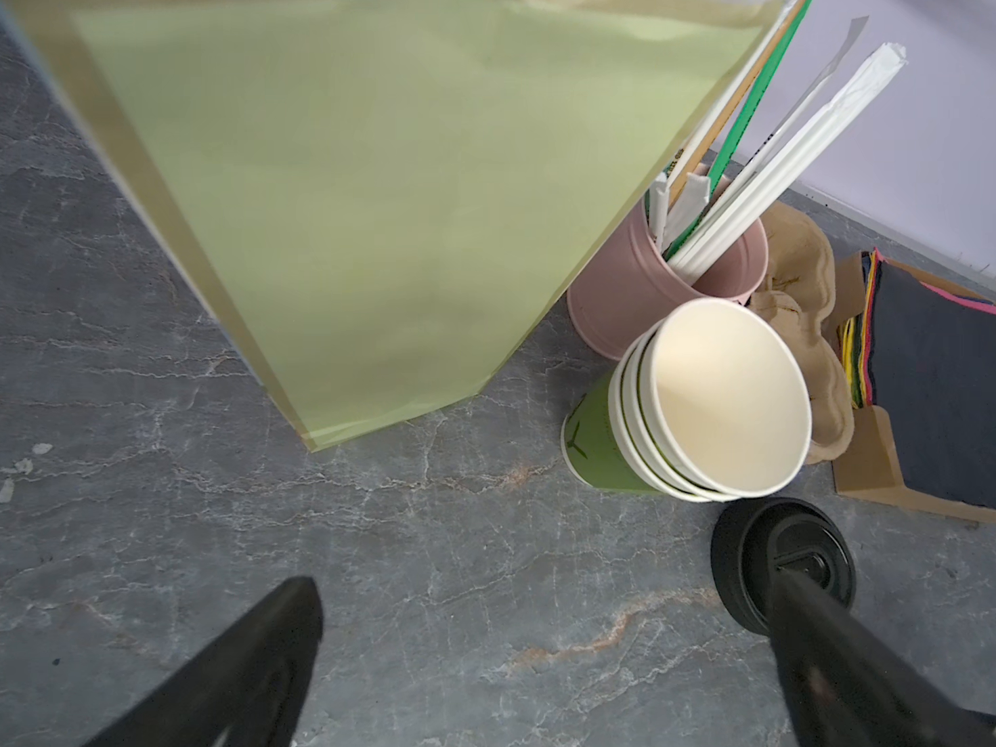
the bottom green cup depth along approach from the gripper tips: 16.9 centimeters
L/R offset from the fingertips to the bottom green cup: 3.9 centimeters right
